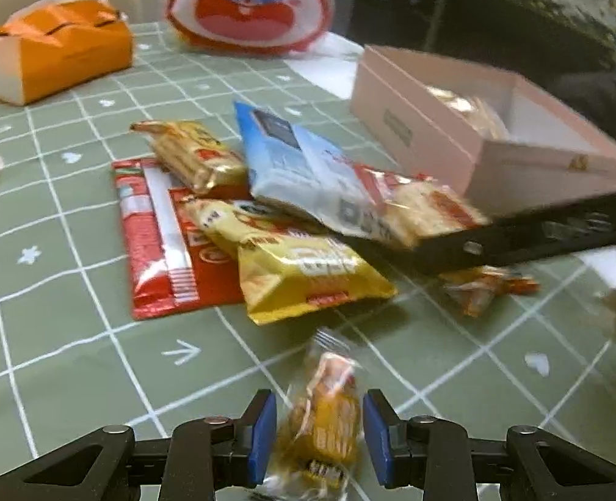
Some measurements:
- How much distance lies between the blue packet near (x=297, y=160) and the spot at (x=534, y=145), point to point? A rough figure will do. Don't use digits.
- six inches
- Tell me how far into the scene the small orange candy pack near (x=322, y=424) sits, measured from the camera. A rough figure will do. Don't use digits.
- six inches
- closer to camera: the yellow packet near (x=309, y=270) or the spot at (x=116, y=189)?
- the yellow packet near (x=309, y=270)
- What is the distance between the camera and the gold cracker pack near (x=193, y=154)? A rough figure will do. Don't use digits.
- ten inches
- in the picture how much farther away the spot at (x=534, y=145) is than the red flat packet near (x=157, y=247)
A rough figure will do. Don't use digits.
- two inches
